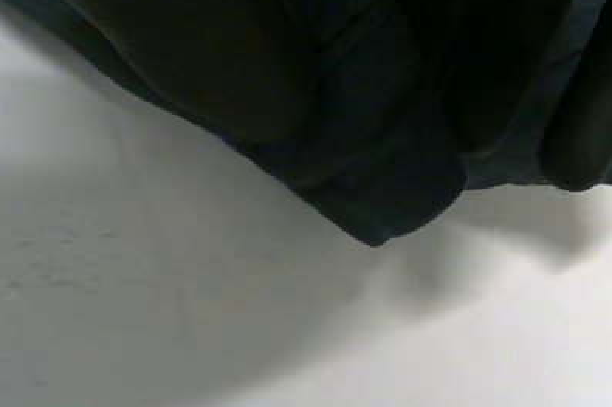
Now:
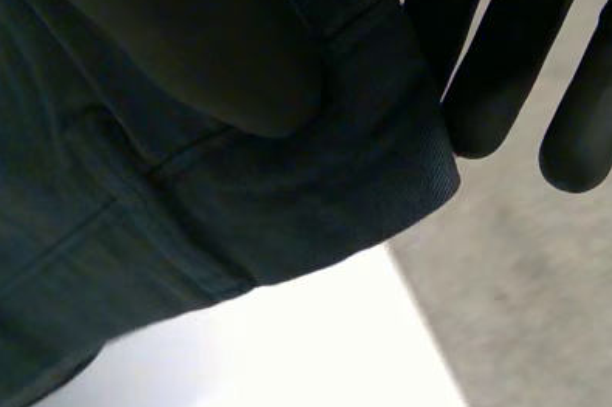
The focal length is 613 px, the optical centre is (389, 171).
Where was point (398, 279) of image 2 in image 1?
out of view
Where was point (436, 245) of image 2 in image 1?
out of view
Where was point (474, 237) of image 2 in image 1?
out of view
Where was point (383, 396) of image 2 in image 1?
out of view
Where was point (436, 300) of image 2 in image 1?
out of view
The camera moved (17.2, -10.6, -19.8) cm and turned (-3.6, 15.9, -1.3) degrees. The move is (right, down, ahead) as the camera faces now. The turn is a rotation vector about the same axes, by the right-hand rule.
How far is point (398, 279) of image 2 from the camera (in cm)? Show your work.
In image 1: out of view, so can't triangulate
Depth ≈ 77.6 cm
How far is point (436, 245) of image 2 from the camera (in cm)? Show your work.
In image 1: out of view, so can't triangulate
Depth ≈ 76.3 cm
